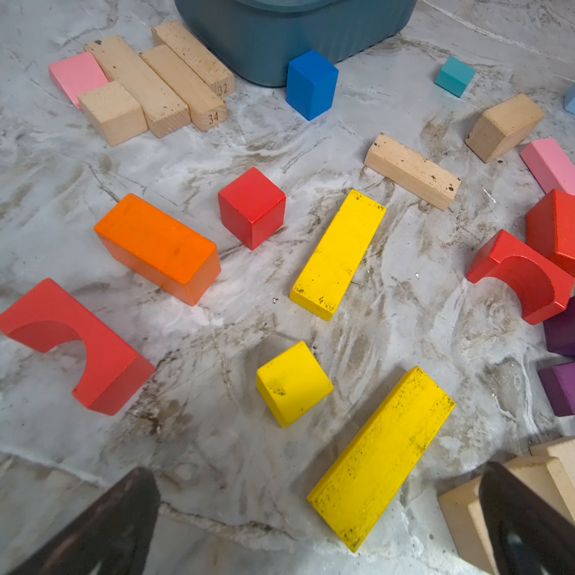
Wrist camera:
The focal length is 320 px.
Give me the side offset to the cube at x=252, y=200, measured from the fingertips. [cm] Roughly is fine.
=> 4 to the left
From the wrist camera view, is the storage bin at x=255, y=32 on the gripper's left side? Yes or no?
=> Yes.
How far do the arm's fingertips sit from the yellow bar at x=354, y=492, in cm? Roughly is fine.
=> 7
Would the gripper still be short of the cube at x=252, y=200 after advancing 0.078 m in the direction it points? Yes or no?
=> Yes.
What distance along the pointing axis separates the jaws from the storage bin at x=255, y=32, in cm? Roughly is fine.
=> 22
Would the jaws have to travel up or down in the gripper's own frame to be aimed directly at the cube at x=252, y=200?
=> up
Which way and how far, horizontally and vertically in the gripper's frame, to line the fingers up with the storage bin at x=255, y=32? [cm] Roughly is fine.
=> 4 to the left, 14 up
